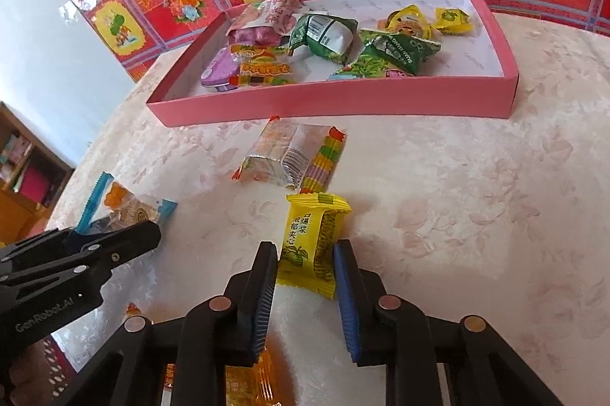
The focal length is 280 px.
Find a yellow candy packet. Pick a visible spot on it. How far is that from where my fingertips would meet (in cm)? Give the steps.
Where the fingertips would meet: pixel (309, 253), depth ≈ 12.9 cm
Yellow candy packet: pixel (315, 215), depth ≈ 12.0 cm
Ahead = object depth − fingertip depth = 12.0 − 12.9 = -0.9 cm
Right of the fingertips ≈ 0.2 cm
Down from the fingertips ≈ -1.9 cm
Straight-line distance = √(ahead² + right² + down²) = √((-0.9)² + 0.2² + (-1.9)²) = 2.1 cm
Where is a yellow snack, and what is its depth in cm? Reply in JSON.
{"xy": [451, 20], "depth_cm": 18.1}
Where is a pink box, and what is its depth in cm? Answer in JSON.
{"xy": [484, 51], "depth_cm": 17.0}
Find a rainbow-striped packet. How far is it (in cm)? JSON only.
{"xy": [318, 173], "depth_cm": 15.0}
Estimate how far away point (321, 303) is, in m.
0.12
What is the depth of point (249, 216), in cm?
15.7
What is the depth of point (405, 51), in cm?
15.4
